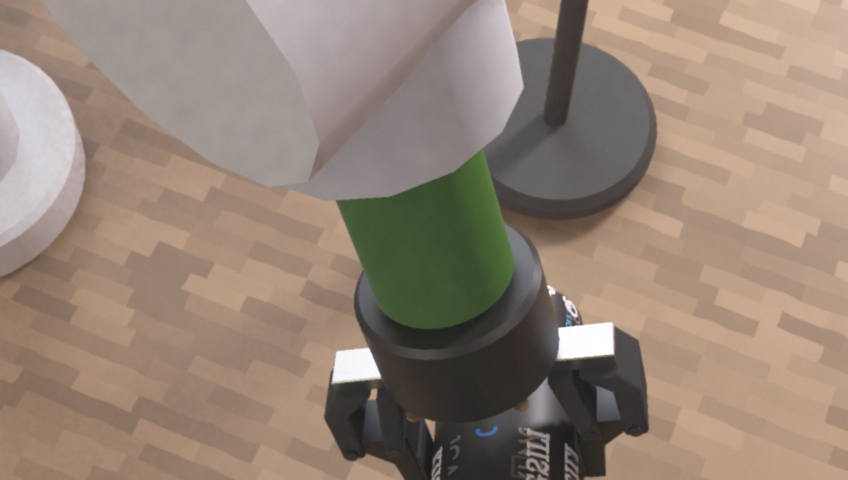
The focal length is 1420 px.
Who's farther from the camera here, the point at <745, 190> or the point at <602, 393>? -> point at <745, 190>
From the camera's viewpoint, is the point at <716, 10> closer in than the point at <67, 15>? Reply YES or NO. -> NO
what is distance of the point at <2, 398> to the camera
Report lengths in cm. -> 70
what depth is the point at <63, 191> at
Report lengths in cm. -> 72
The point at <226, 330> is how far from the camera in cm? -> 72
Between the point at <226, 330> and the point at <602, 393>, what's the distance in cm? -> 29
How much is the distance from the point at <63, 191> to the point at <745, 190> in cm? -> 36
